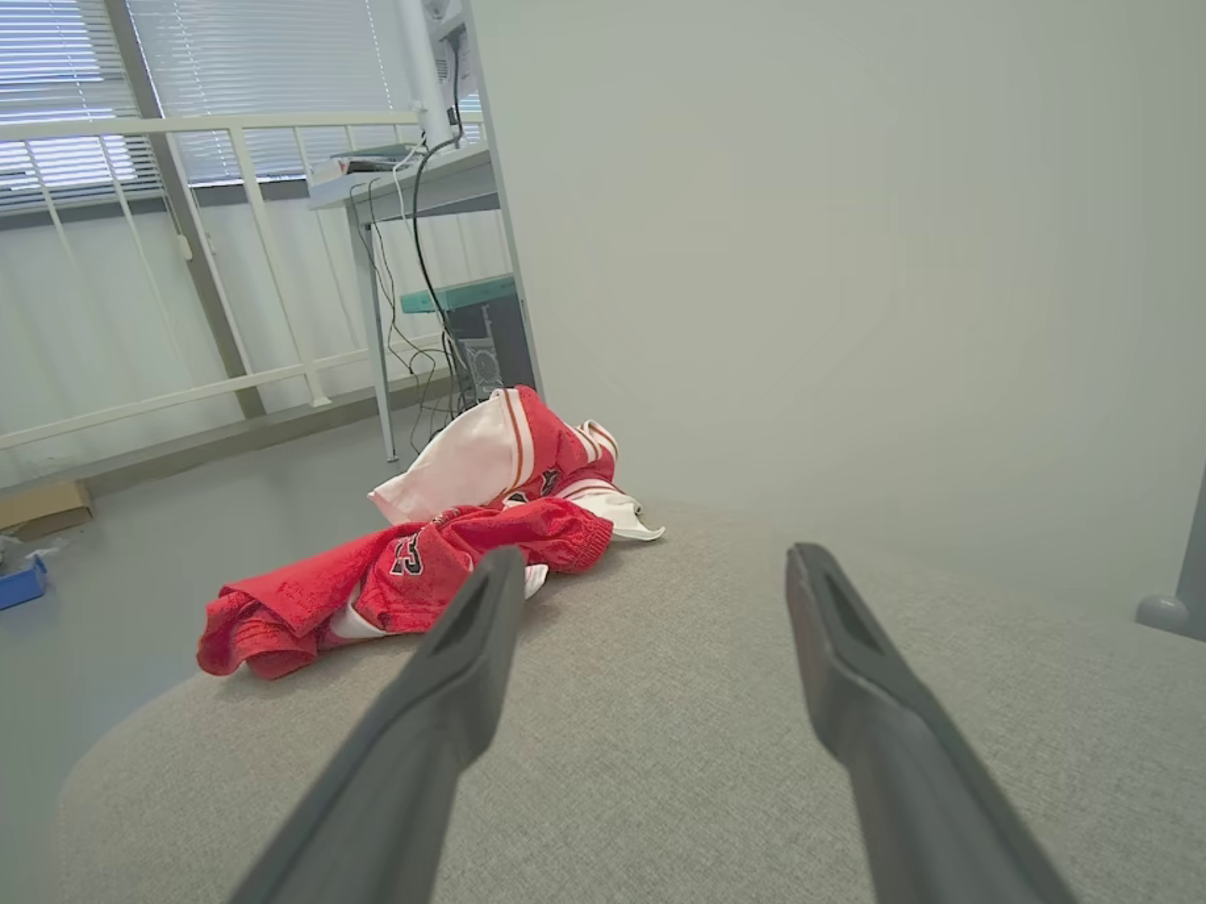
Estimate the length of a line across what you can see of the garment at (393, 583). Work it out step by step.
Real size ≈ 24.9 cm
Opposite edges: (197, 654), (591, 513)
Size in pixels = √((591 − 197)² + (654 − 513)²) = 418 px
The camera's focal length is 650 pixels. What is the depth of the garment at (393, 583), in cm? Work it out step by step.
Distance from the camera = focal length × real size ÷ size in pixels = 650 × 24.9 ÷ 418 = 38.7 cm
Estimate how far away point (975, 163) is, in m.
0.547
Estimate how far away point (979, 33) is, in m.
0.511
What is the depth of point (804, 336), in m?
0.730
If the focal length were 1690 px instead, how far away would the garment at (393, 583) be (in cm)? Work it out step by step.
Distance from the camera = focal length × real size ÷ size in pixels = 1690 × 24.9 ÷ 418 = 100.7 cm
